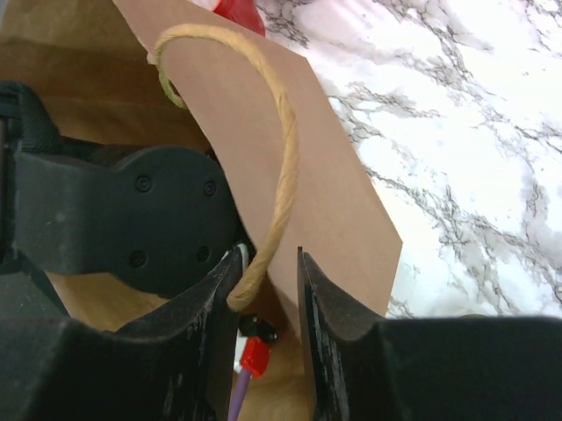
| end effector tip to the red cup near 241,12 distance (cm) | 32.7 |
